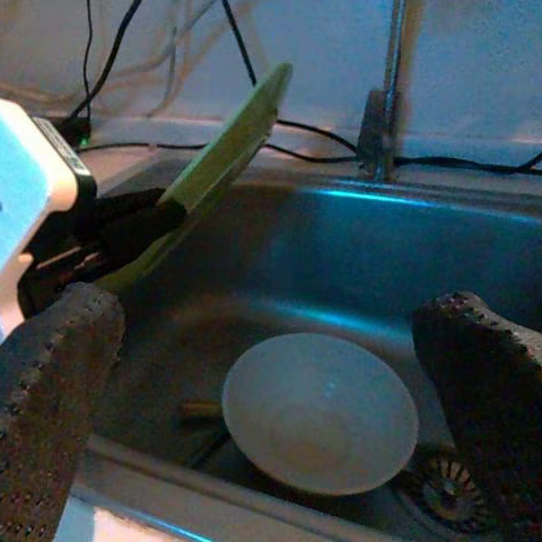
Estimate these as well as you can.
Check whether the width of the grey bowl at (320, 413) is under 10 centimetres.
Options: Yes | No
No
